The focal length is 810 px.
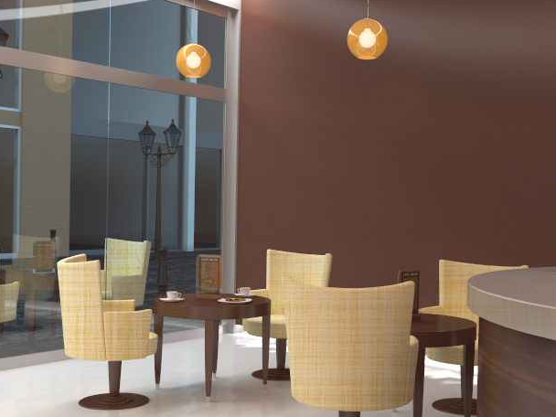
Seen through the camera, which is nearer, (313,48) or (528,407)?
(528,407)

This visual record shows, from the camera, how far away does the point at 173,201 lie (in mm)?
8239

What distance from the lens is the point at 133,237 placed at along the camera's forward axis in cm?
784

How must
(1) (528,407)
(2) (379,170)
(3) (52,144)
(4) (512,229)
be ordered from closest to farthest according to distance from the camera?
1. (1) (528,407)
2. (4) (512,229)
3. (3) (52,144)
4. (2) (379,170)

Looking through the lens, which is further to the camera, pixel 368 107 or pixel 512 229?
pixel 368 107

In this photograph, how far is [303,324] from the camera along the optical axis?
4205 millimetres

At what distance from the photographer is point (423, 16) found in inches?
288

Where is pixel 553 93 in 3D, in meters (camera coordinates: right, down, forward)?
(2.19, -0.91, 6.33)

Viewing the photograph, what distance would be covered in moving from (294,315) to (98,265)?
167cm

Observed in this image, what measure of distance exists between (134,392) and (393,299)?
2.69 metres

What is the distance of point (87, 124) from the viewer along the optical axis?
24.4 ft

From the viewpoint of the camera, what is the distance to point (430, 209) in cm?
725

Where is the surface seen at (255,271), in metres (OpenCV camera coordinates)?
(-0.24, 0.67, 8.67)

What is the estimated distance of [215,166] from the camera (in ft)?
28.5

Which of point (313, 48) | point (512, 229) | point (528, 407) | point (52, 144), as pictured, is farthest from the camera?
point (313, 48)

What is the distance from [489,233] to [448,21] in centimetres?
193

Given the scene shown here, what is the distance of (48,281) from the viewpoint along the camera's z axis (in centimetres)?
714

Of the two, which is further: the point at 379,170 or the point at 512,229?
the point at 379,170

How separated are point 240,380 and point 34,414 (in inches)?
65.9

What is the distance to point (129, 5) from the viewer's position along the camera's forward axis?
7773 mm

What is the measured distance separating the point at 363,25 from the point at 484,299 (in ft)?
11.2

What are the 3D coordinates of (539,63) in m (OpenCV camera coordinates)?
(2.11, -1.17, 6.44)

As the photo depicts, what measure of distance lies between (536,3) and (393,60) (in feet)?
4.93
